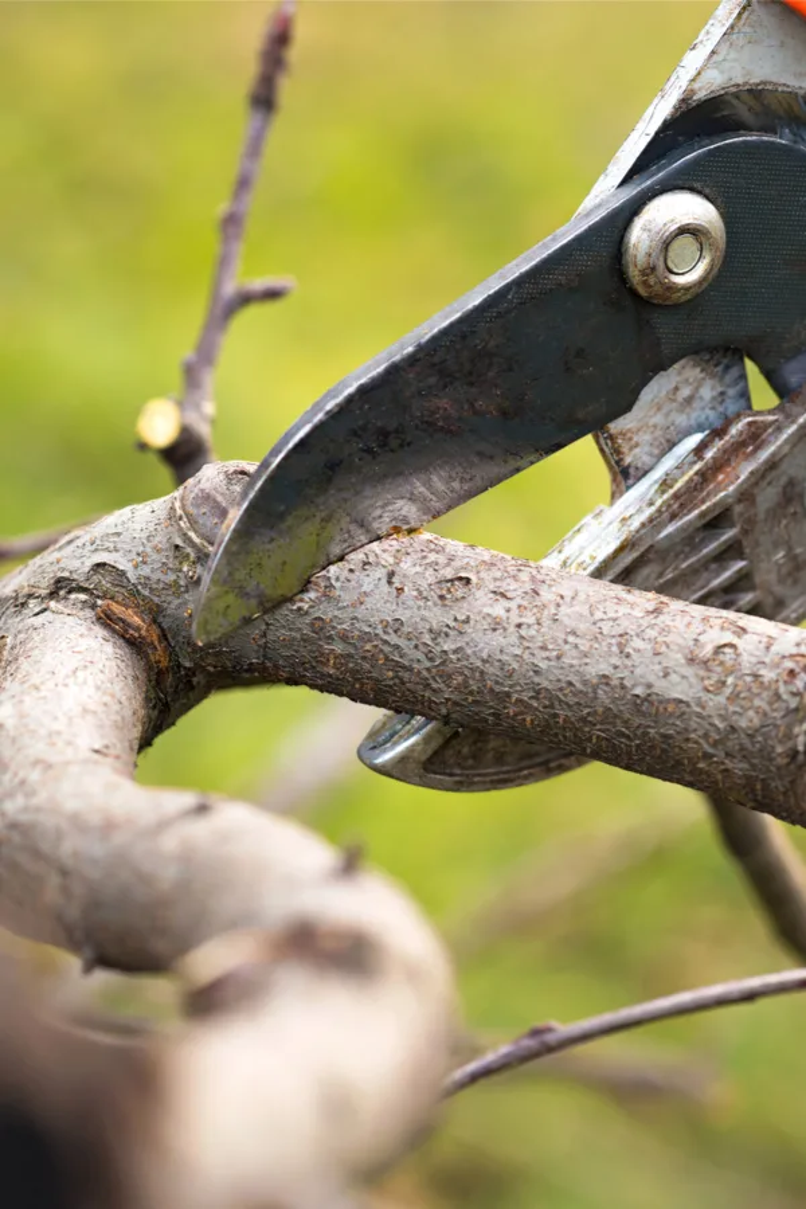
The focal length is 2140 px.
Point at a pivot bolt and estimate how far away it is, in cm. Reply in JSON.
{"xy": [673, 247], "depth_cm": 22.8}
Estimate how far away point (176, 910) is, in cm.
19.3
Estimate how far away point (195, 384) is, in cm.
30.6
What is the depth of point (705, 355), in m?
0.24
